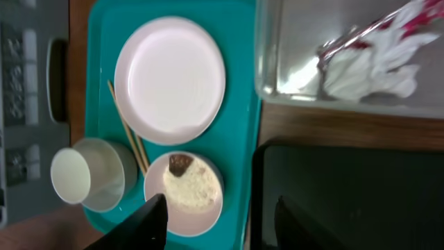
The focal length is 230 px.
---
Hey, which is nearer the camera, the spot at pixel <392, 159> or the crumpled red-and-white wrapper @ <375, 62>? crumpled red-and-white wrapper @ <375, 62>
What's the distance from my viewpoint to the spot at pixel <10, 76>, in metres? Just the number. 0.342
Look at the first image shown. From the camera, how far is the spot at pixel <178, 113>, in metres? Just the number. 0.350
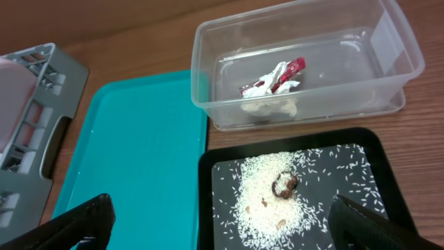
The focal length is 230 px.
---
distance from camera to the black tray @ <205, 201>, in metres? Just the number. 0.365
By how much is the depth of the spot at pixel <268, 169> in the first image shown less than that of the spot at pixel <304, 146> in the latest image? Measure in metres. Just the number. 0.050
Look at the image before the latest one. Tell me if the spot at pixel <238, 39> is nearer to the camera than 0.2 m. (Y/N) N.
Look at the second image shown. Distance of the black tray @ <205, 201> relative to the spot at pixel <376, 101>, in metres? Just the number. 0.312
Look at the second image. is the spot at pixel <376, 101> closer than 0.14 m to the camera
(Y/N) N.
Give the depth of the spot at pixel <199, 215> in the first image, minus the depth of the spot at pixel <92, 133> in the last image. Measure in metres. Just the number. -0.178
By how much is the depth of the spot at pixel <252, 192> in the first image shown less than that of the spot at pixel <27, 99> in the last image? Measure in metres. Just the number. 0.165
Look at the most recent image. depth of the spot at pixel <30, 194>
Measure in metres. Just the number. 0.452
